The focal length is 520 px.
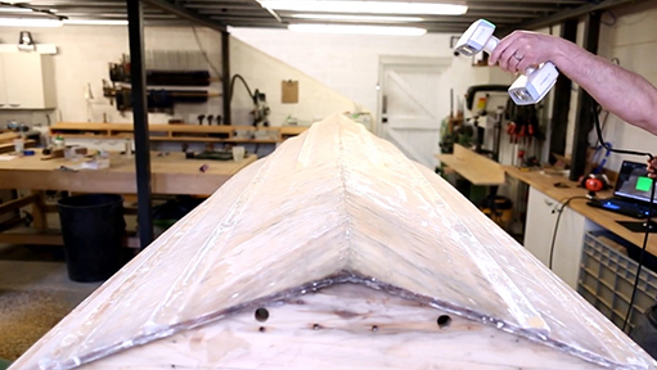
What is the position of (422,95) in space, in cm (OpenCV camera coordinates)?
(139, -132, 765)

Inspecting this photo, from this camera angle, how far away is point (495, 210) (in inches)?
195

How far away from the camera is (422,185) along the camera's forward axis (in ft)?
6.69

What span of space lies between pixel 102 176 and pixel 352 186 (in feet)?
10.6

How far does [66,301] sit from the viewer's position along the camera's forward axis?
3.71m

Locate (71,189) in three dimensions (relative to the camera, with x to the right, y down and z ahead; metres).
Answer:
(-2.01, 0.04, 4.14)

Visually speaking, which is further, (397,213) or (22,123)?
(22,123)

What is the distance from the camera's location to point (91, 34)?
23.5 ft

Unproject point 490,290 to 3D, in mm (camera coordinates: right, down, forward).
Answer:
(319, 209, 1001)

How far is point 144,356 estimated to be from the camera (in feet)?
3.03

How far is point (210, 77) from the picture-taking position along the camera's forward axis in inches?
277

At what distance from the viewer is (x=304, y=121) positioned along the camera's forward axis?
7292mm

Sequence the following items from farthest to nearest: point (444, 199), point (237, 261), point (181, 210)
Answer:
point (181, 210)
point (444, 199)
point (237, 261)

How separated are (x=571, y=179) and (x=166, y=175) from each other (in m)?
3.09

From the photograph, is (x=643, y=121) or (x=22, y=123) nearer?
(x=643, y=121)

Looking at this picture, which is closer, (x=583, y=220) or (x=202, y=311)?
(x=202, y=311)

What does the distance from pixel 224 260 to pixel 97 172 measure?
3.38 m

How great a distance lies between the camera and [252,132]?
6.45m

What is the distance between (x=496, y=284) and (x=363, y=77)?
21.4ft

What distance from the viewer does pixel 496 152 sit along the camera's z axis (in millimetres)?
5635

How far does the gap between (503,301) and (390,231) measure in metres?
0.28

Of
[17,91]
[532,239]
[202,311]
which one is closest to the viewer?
[202,311]

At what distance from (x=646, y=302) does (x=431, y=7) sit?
245 cm
